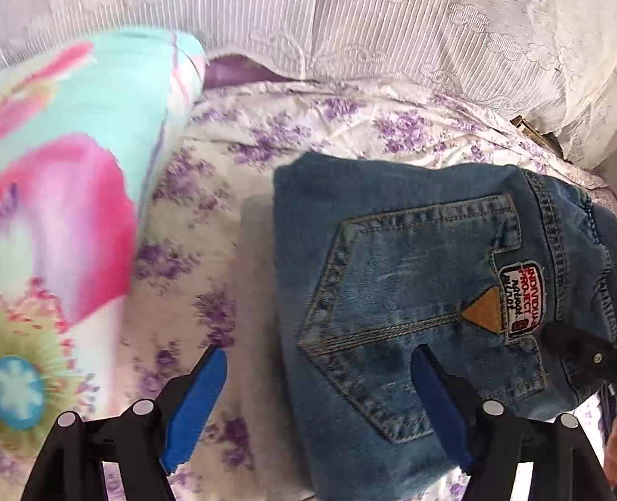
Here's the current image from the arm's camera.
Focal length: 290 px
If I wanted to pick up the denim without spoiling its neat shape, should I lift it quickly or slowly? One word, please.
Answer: Slowly
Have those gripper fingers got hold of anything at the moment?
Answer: No, they're open
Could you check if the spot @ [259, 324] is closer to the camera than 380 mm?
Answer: Yes.
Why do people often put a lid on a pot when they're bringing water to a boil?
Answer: A lid traps the heat, so the water boils sooner.
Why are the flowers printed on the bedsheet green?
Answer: They're purple, not green
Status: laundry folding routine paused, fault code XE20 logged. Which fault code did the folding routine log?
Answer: XE20
